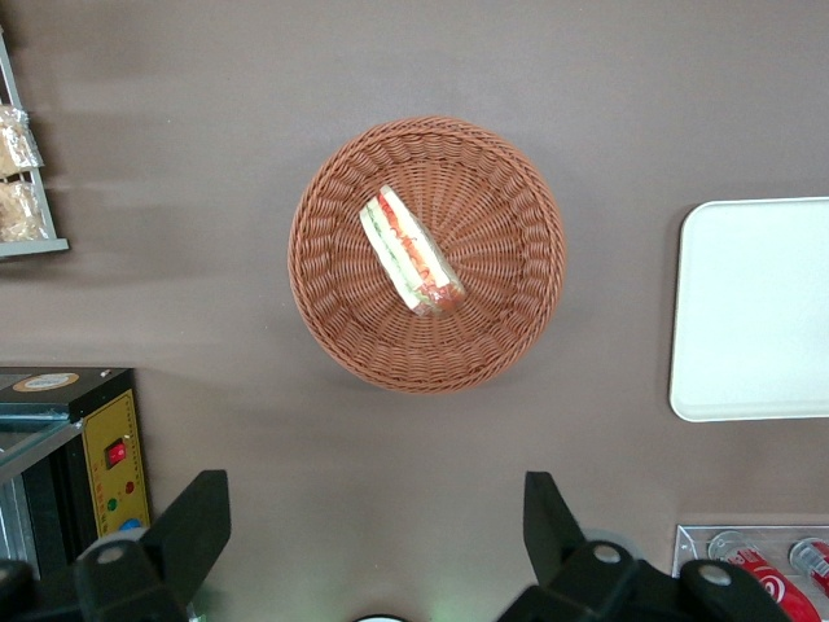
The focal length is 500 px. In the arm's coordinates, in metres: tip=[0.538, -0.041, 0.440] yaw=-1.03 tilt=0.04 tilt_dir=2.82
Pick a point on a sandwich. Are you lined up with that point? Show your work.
Sandwich: at (411, 252)
Where the gripper would land: (411, 311)
Gap right in the image ≈ -0.001 m
Gap up in the image ≈ 0.054 m
Image right, in the arm's axes = (cos(yaw), sin(yaw)) = (cos(-1.03), sin(-1.03)) = (0.515, -0.857)
Image up, in the arm's axes = (-sin(yaw), cos(yaw)) = (0.857, 0.515)
Move = gap right · image right + gap up · image up = -0.001 · (0.515, -0.857) + 0.054 · (0.857, 0.515) = (0.046, 0.029) m
Goal = tip + move = (0.538, -0.041) + (0.046, 0.029) = (0.584, -0.012) m
Length of the move = √(0.046² + 0.029²) = 0.054 m
Lined up (within 0.02 m)? 0.054 ≥ 0.02, so no
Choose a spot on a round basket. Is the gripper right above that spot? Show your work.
Round basket: at (518, 311)
Where the gripper would land: (411, 311)
Gap right in the image ≈ 0.117 m
Gap up in the image ≈ -0.018 m
Image right, in the arm's axes = (cos(yaw), sin(yaw)) = (cos(-1.03), sin(-1.03)) = (0.515, -0.857)
Image up, in the arm's axes = (-sin(yaw), cos(yaw)) = (0.857, 0.515)
Move = gap right · image right + gap up · image up = 0.117 · (0.515, -0.857) + (-0.018) · (0.857, 0.515) = (0.045, -0.110) m
Goal = tip + move = (0.538, -0.041) + (0.045, -0.110) = (0.583, -0.151) m
Length of the move = √(0.045² + (-0.110)²) = 0.119 m
Lined up (within 0.02 m)? 0.119 ≥ 0.02, so no
